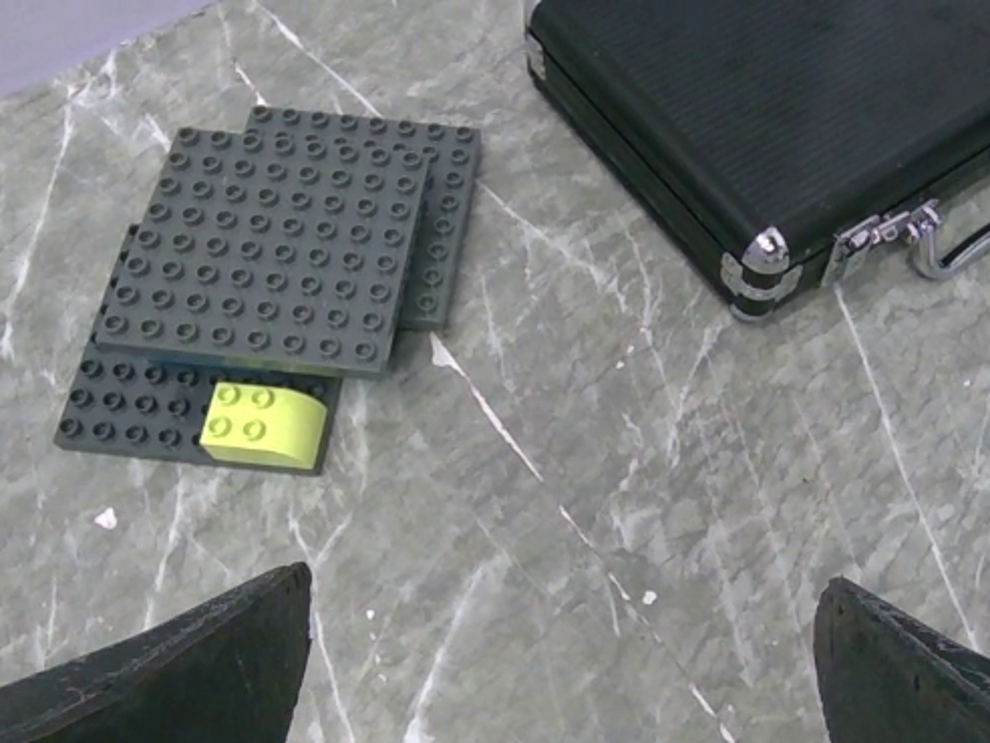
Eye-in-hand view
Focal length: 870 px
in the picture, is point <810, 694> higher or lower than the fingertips lower
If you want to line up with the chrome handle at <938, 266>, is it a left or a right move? right
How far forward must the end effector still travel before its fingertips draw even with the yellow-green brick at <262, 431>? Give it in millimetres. approx. 187 millimetres
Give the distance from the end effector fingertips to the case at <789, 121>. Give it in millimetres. approx. 351 millimetres
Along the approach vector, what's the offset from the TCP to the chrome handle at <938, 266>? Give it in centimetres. approx. 30.5 centimetres
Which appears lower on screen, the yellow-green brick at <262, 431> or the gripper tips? the gripper tips
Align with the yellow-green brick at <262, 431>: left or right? left
